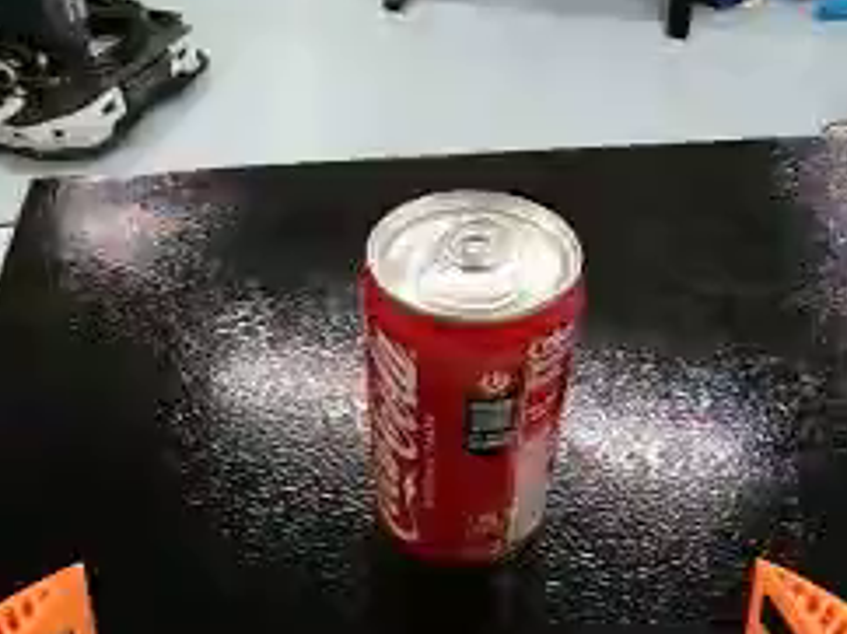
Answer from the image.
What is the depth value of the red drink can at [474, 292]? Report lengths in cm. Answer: 20.1
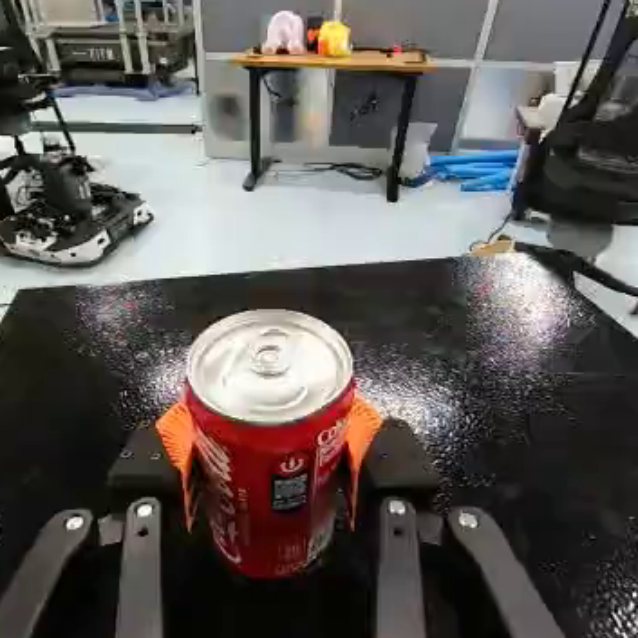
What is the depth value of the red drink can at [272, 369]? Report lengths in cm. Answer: 14.1
